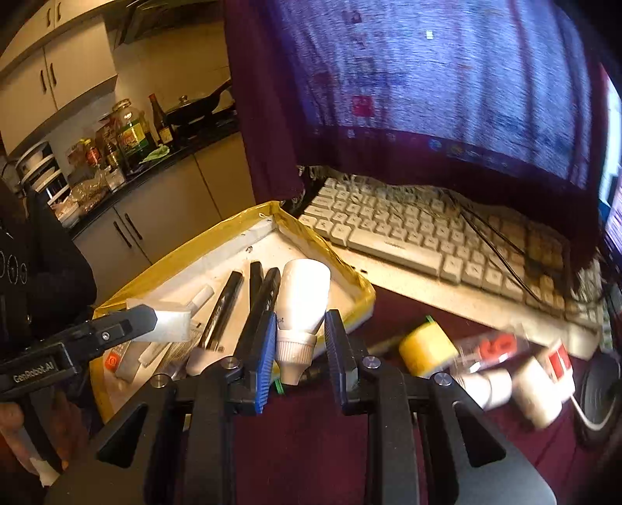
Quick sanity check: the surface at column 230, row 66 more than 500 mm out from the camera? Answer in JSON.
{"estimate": false}
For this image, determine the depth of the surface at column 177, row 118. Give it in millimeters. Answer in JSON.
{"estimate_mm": 894}
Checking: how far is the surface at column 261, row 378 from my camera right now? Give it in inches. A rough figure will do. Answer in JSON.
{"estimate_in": 3}
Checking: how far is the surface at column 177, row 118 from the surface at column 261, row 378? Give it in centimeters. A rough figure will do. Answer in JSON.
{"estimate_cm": 121}
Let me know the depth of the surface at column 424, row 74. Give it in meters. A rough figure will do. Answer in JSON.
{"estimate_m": 0.16}
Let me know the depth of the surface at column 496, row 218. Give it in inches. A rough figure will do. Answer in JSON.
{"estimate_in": 8}
